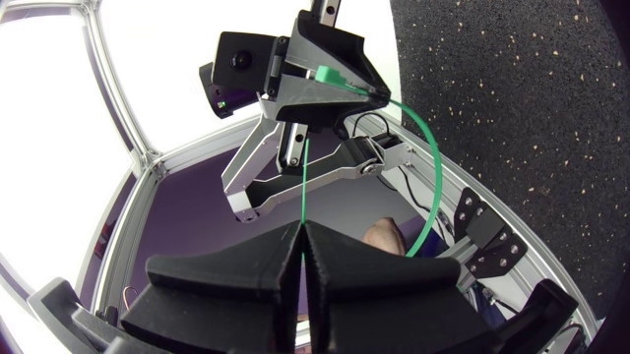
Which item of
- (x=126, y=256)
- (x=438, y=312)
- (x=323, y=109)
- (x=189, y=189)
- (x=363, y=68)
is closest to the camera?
(x=438, y=312)

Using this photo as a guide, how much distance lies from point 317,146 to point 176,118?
169.2cm

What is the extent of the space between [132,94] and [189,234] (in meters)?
1.260

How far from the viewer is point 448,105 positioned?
313mm

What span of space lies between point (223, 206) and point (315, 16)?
5.825 feet

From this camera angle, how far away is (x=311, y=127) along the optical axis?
17.0cm

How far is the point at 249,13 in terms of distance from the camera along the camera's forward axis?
582 millimetres

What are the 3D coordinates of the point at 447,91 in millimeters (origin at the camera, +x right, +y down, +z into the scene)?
(234, -122, 301)

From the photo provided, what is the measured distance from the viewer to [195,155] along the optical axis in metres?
0.746

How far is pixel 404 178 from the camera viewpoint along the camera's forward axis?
577 millimetres

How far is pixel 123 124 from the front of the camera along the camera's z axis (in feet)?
1.916

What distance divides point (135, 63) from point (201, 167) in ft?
5.189

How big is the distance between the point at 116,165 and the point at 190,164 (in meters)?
0.288

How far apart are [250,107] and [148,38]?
45.8 centimetres

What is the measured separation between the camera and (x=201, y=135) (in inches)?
29.49

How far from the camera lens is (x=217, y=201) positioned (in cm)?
175.3

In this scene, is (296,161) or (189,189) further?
(189,189)

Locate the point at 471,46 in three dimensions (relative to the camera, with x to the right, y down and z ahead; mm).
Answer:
(228, -165, 213)

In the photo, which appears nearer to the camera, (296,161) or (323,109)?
(323,109)

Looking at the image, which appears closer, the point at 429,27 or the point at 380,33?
the point at 429,27

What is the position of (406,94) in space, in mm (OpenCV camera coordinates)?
(211, -149, 420)

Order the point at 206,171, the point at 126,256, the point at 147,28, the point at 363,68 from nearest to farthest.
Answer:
the point at 363,68
the point at 126,256
the point at 147,28
the point at 206,171

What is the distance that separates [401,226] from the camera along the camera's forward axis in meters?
1.472
